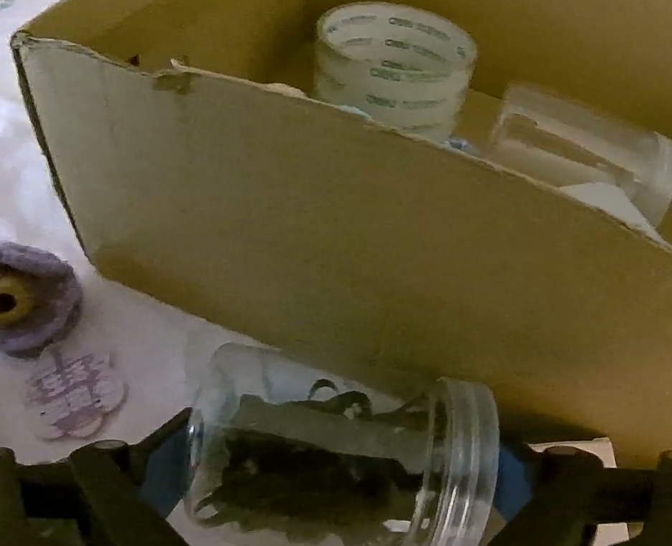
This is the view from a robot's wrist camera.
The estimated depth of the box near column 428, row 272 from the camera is 120mm.
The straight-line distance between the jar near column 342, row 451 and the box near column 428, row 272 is 44mm.
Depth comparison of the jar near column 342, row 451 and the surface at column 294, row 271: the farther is the surface at column 294, row 271.
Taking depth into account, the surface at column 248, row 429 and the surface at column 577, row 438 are 105mm apart.
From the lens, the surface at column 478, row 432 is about 115mm away.
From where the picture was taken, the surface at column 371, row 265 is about 126mm away.
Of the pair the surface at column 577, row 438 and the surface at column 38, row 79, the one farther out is the surface at column 577, row 438.
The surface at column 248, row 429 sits 109mm from the camera.
